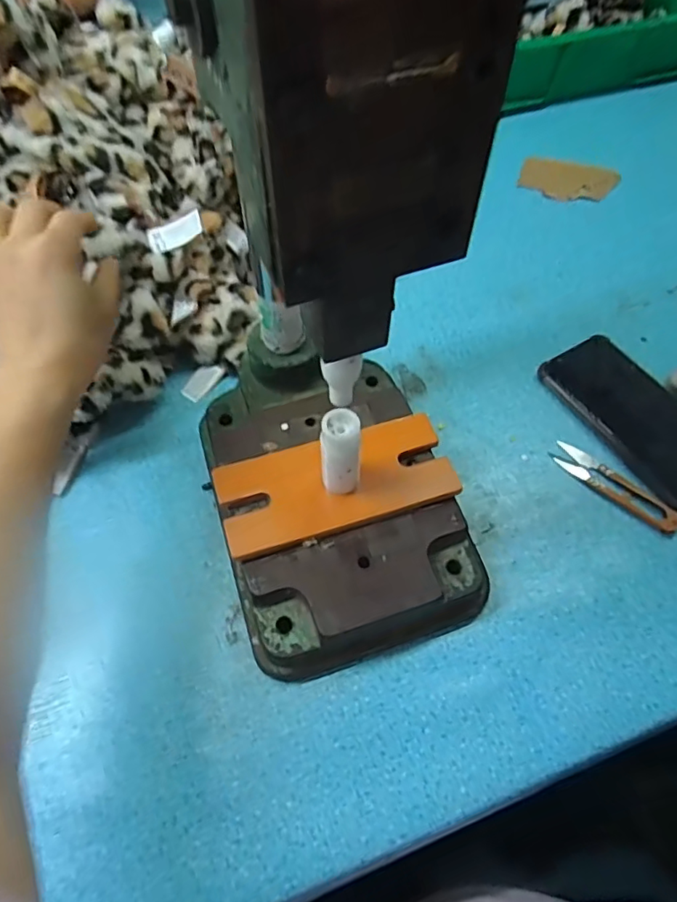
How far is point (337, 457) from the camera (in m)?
0.343
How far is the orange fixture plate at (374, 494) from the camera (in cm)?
38.6
